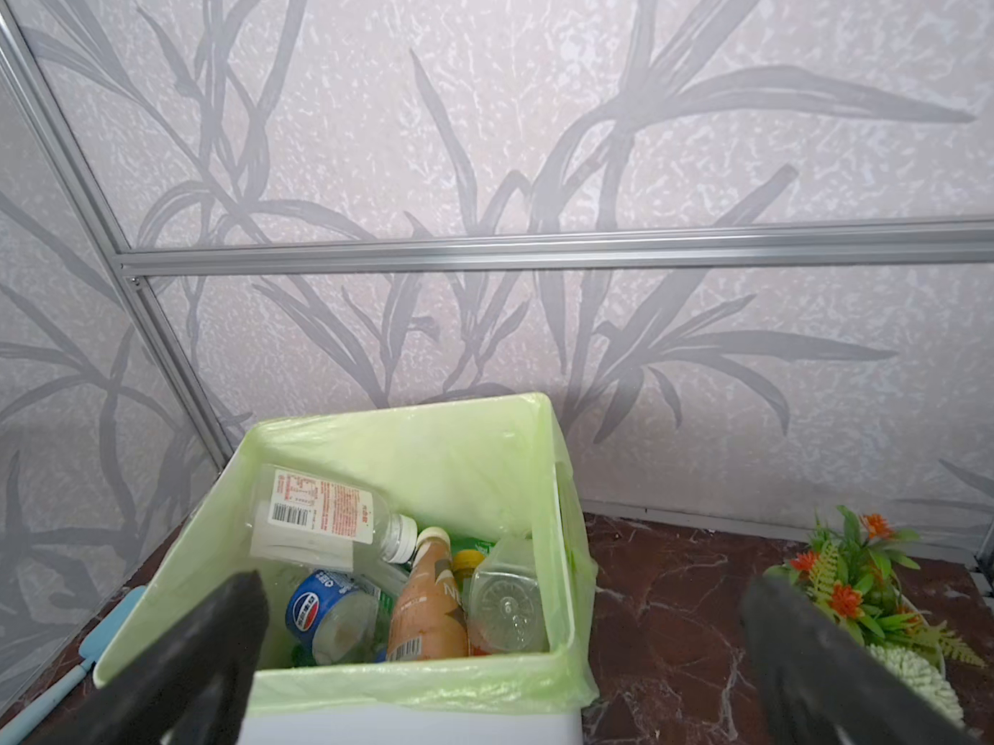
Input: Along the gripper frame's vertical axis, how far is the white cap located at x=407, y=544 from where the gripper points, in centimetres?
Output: Down by 31 cm
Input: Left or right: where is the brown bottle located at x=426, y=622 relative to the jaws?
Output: Left
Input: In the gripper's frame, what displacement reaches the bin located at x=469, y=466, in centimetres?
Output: Left by 2 cm, down by 25 cm, forward by 30 cm
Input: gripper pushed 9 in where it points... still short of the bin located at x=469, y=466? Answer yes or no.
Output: Yes
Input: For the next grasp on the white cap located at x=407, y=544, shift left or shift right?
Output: Left
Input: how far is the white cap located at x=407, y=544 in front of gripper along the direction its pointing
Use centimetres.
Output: 27 cm
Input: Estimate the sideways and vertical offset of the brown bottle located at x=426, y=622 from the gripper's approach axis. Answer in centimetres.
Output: Left by 5 cm, down by 25 cm
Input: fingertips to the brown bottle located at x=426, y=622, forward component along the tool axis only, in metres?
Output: 0.16 m
